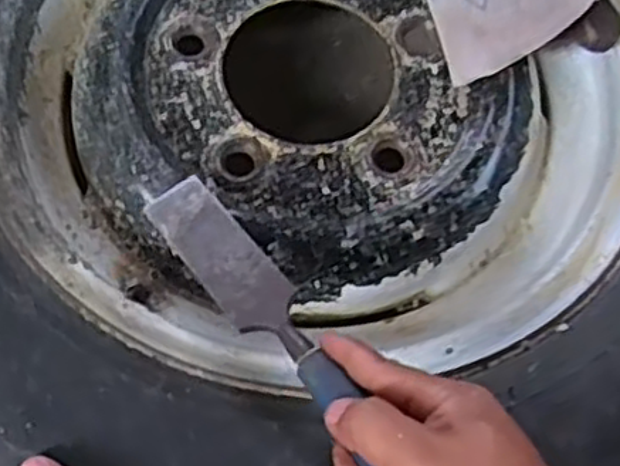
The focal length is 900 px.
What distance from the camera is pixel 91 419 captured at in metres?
0.448

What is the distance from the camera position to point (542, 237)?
1.938 ft

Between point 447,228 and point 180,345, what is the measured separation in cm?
17.8

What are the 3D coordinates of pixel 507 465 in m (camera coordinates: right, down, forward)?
(0.075, 0.091, 0.365)

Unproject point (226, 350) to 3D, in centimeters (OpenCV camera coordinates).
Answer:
(-4.9, 6.6, 50.5)

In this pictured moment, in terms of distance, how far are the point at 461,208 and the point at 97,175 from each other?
0.759 feet

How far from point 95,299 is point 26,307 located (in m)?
0.043

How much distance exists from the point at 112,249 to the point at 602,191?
0.308 meters

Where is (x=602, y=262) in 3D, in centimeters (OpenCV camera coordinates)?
(16.7, 1.7, 54.5)

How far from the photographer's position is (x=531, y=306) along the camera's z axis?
531 mm

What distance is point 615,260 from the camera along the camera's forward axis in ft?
1.784

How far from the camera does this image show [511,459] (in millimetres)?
367

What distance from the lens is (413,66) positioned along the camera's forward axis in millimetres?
613

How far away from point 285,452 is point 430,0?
337 millimetres

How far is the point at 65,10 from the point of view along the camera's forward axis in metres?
0.629

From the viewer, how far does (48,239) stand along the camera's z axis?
1.716 feet

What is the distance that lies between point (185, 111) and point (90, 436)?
0.763 ft

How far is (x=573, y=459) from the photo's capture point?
18.47 inches
